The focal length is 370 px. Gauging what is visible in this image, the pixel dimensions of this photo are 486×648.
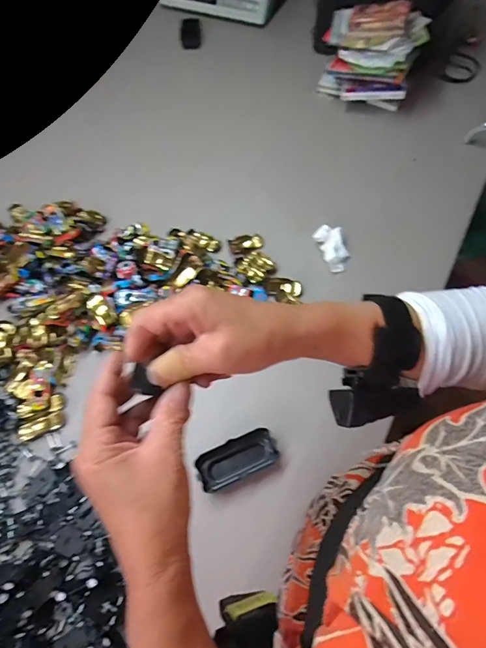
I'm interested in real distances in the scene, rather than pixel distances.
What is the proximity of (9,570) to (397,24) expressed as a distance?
3.577ft

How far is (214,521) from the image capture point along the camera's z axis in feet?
1.529

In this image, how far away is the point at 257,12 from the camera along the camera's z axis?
3.370 ft

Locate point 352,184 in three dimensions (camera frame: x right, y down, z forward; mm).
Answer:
(322, -410, 1097)

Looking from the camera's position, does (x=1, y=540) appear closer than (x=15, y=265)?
Yes

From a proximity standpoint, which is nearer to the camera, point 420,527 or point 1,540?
point 420,527

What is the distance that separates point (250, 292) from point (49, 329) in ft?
1.106

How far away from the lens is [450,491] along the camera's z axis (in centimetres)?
18.6

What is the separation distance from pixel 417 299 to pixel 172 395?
7.85 inches

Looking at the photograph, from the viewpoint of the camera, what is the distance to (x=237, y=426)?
20.03 inches

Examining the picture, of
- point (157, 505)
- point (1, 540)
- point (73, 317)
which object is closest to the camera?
point (157, 505)

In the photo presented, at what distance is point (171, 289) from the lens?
59.2 cm

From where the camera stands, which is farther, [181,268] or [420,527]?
[181,268]

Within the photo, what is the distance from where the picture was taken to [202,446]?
494mm

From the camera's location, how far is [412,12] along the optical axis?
2.540 ft

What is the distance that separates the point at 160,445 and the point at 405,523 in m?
0.145

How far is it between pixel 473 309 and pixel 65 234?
0.666 meters

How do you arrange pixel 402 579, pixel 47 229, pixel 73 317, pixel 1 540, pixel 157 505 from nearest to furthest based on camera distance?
pixel 402 579
pixel 157 505
pixel 1 540
pixel 73 317
pixel 47 229

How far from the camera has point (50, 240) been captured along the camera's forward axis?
2.221 ft

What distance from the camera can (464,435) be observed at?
0.206 metres

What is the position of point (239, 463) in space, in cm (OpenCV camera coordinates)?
(-0.5, 19.2, 51.1)

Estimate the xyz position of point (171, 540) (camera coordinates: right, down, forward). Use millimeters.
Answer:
(-41, 124, 213)

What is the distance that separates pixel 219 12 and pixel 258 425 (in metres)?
1.169
